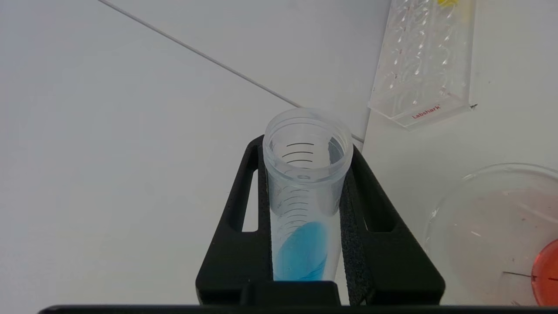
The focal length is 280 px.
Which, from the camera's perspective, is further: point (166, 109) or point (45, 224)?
point (166, 109)

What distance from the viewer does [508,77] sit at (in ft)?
0.932

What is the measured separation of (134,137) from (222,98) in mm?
119

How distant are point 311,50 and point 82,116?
335 mm

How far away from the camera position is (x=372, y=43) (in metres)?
0.525

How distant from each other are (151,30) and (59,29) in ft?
0.316

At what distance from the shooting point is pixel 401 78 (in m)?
0.318

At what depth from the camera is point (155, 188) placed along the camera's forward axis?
1.045ft

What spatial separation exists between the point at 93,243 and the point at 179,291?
10.2 cm

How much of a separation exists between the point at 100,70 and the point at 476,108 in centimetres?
42.2

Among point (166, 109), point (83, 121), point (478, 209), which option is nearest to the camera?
point (478, 209)

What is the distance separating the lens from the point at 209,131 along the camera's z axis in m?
0.360

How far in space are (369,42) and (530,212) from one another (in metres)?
0.402

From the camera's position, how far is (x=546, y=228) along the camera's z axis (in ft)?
0.651

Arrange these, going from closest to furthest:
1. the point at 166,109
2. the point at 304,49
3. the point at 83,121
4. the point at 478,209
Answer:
the point at 478,209, the point at 83,121, the point at 166,109, the point at 304,49

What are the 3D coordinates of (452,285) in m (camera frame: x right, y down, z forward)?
(0.162, 0.120, 0.257)

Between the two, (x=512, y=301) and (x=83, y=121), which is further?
(x=83, y=121)

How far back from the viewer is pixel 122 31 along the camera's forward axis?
340 millimetres

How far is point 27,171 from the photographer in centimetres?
27.3

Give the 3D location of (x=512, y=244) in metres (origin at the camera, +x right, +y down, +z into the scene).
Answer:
(0.185, 0.070, 0.218)

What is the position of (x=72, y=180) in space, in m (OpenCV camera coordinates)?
(-0.209, 0.027, 0.287)

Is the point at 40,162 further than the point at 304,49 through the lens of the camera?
No

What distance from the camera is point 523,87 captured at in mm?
268
